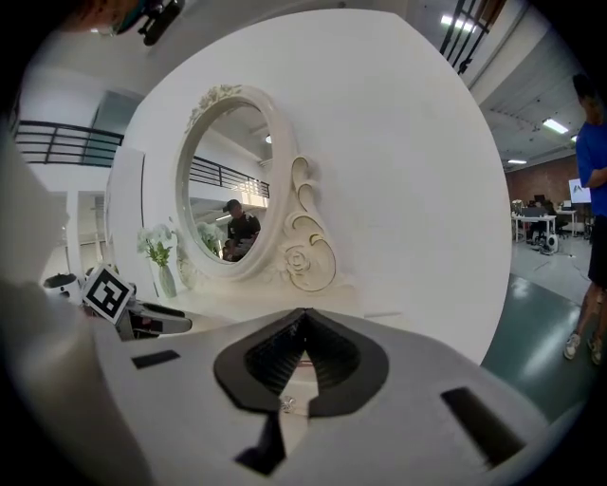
what is the distance from camera to the point at (297, 125) minus the distance to the point at (399, 160)
Use cm.
Seen from the camera, the point at (297, 125) lies further off than the point at (399, 160) by about 5.3 centimeters.
For this image, determine the depth of the point at (283, 279). Use cm.
The point at (283, 279) is at a depth of 35.0 centimeters.
Please report the distance between the lens and the point at (398, 254). Use cm.
The point at (398, 254) sits 30.4 centimeters from the camera.
How far do you reckon the point at (261, 131) is from the point at (283, 279)? Use cm.
Straight-line distance, the point at (261, 131) to the point at (283, 279): 41.3 centimeters.
what is distance of the point at (338, 143) to the camera
Use cm.
The z-distance from the camera to the point at (338, 143) is 31.4 centimeters.
Along the viewing direction, how far away is the point at (261, 131)? Use cm.
The picture puts the point at (261, 131) at a depth of 34.0 centimeters.
